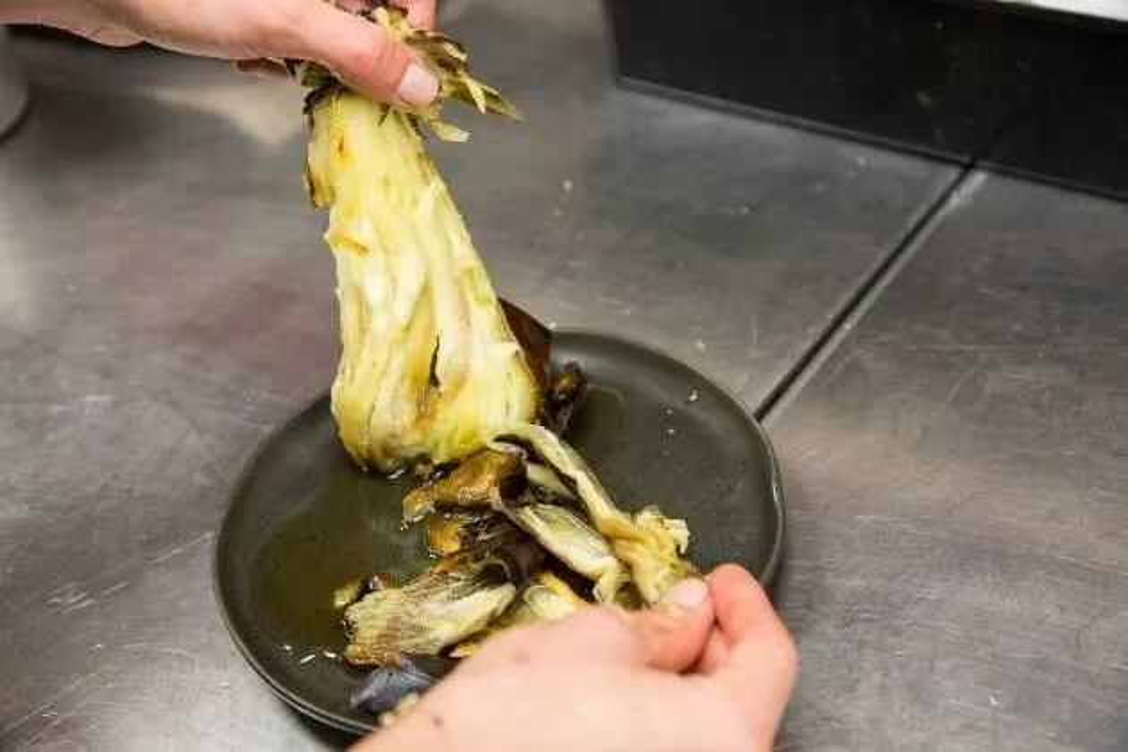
How far would I have to move to get from the spot at (625, 79) to the ceramic plate at (364, 530) in a straight line?
Roughly 429mm in a straight line.
From the camera, how far is the ceramic plate at (364, 530)?
I'd estimate 804mm.
So how far away from us is the spot at (933, 416) in this picture?
Around 861mm.
So how far away from us is the spot at (4, 611) in this picture?
It's 839mm away.
Distance of the spot at (767, 398) from the lens?
Around 887mm.
In this picture, how far from the camera is the spot at (625, 79)?
About 1149mm.
How far is the spot at (933, 416) from the spot at (4, 611)?
The distance is about 395mm.
